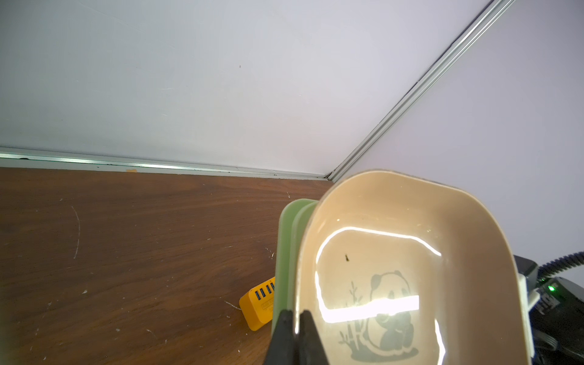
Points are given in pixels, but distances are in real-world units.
### Quick check: how far is the spot at pixel (458, 222) from the spot at pixel (231, 309)?
11.3 in

### Quick check: how far is the spot at pixel (425, 273) from the spot at pixel (404, 98)?
25.1 in

### Quick check: how far is the spot at pixel (89, 48) from the spot at pixel (311, 269)?
12.7 in

### Distance of the spot at pixel (458, 222) from the lens?
5.4 in

### Work out whether the spot at pixel (404, 98) or the spot at pixel (231, 309) is the more distant one.
the spot at pixel (404, 98)

### From the camera's point of view, which is nearer: the spot at pixel (361, 109) or the spot at pixel (89, 48)?
the spot at pixel (89, 48)

### Does the camera see the spot at pixel (425, 273) from a shorter distance than the spot at pixel (311, 269)? True or false?
false

